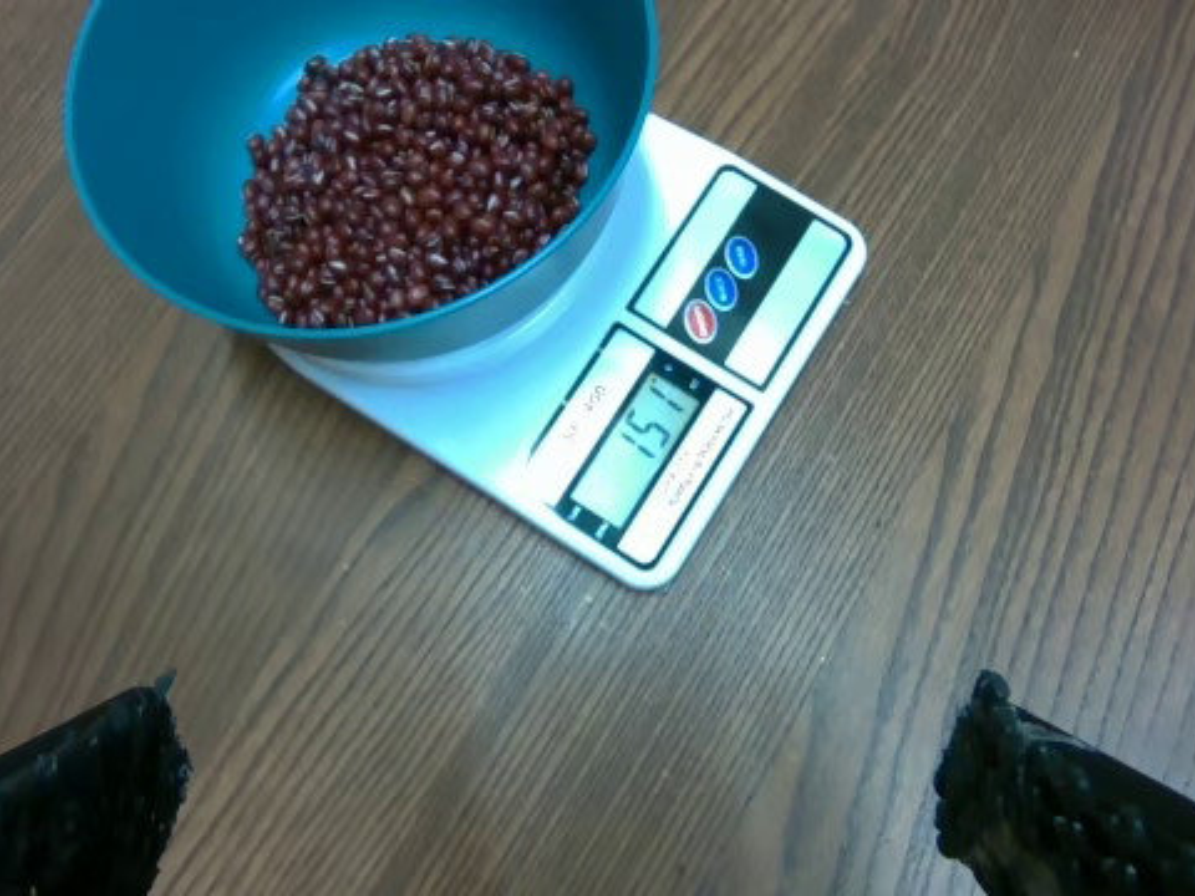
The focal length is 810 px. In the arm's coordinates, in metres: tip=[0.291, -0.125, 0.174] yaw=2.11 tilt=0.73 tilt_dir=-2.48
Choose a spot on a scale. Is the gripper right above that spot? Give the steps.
Scale: pixel (593, 414)
Going straight down, the gripper lands at: (629, 699)
Error right in the picture ≈ -0.010 m
Error up in the picture ≈ 0.094 m
Picture right, in the arm's axes = (cos(yaw), sin(yaw)) = (cos(2.11), sin(2.11)) = (-0.513, 0.858)
Picture up, in the arm's axes = (-sin(yaw), cos(yaw)) = (-0.858, -0.513)
Move = error right · picture right + error up · picture up = -0.010 · (-0.513, 0.858) + 0.094 · (-0.858, -0.513) = (-0.076, -0.057) m
New position = tip + move = (0.291, -0.125) + (-0.076, -0.057) = (0.215, -0.182) m
Distance to move = √((-0.076)² + (-0.057)²) = 0.095 m
Lined up (within 0.02 m)? 0.095 ≥ 0.02, so no
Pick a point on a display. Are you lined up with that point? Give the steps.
Display: pixel (633, 451)
Going straight down, the gripper lands at: (629, 699)
Error right in the picture ≈ 0.003 m
Error up in the picture ≈ 0.081 m
Picture right, in the arm's axes = (cos(yaw), sin(yaw)) = (cos(2.11), sin(2.11)) = (-0.513, 0.858)
Picture up, in the arm's axes = (-sin(yaw), cos(yaw)) = (-0.858, -0.513)
Move = error right · picture right + error up · picture up = 0.003 · (-0.513, 0.858) + 0.081 · (-0.858, -0.513) = (-0.071, -0.039) m
New position = tip + move = (0.291, -0.125) + (-0.071, -0.039) = (0.220, -0.164) m
Distance to move = √((-0.071)² + (-0.039)²) = 0.081 m
Lined up (within 0.02 m)? 0.081 ≥ 0.02, so no
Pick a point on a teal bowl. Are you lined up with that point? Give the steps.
Teal bowl: pixel (185, 63)
Going straight down, the gripper lands at: (629, 699)
Error right in the picture ≈ -0.140 m
Error up in the picture ≈ 0.198 m
Picture right, in the arm's axes = (cos(yaw), sin(yaw)) = (cos(2.11), sin(2.11)) = (-0.513, 0.858)
Picture up, in the arm's axes = (-sin(yaw), cos(yaw)) = (-0.858, -0.513)
Move = error right · picture right + error up · picture up = -0.140 · (-0.513, 0.858) + 0.198 · (-0.858, -0.513) = (-0.098, -0.222) m
New position = tip + move = (0.291, -0.125) + (-0.098, -0.222) = (0.193, -0.347) m
Distance to move = √((-0.098)² + (-0.222)²) = 0.243 m
Lined up (within 0.02 m)? 0.243 ≥ 0.02, so no
